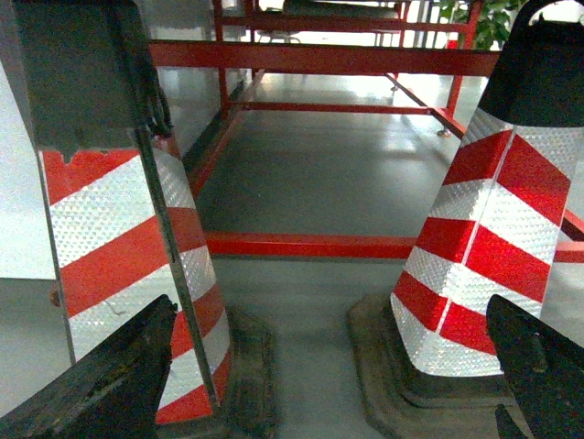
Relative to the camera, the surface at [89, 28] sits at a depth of 34.3 cm.
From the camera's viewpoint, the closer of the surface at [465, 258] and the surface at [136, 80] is the surface at [136, 80].
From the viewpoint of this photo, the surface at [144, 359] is 7.7 cm away.
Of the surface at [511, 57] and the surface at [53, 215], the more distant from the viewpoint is the surface at [511, 57].
